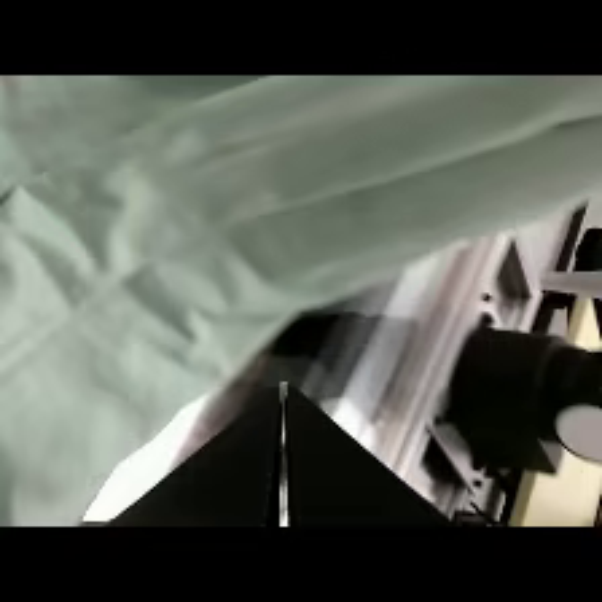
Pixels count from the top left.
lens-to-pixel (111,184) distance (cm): 23.8
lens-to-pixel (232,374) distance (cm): 30.9
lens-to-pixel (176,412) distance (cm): 28.4
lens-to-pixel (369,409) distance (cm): 42.7
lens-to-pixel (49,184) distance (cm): 22.1
